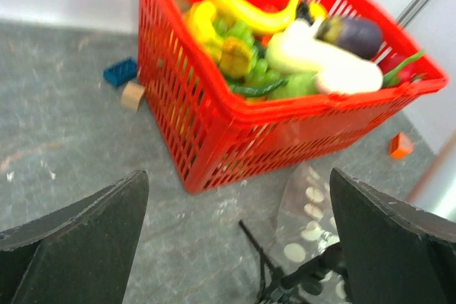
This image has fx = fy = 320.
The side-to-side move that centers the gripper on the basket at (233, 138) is 0.6 centimetres left.
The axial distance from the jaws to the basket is 13.6 centimetres.
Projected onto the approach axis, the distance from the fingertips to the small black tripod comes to 1.8 centimetres.
